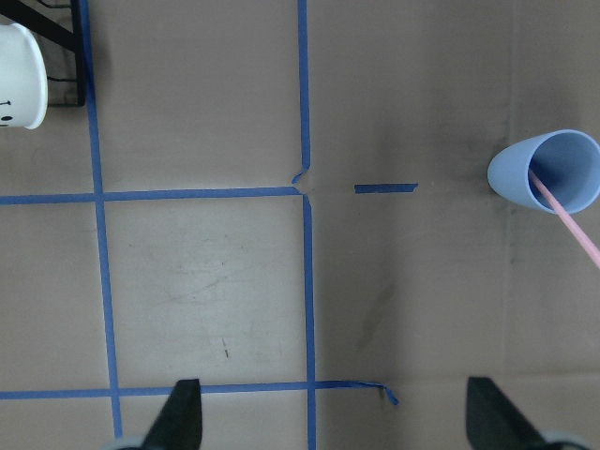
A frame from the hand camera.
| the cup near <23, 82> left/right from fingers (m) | 0.25 left |
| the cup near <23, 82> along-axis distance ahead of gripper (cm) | 23 |
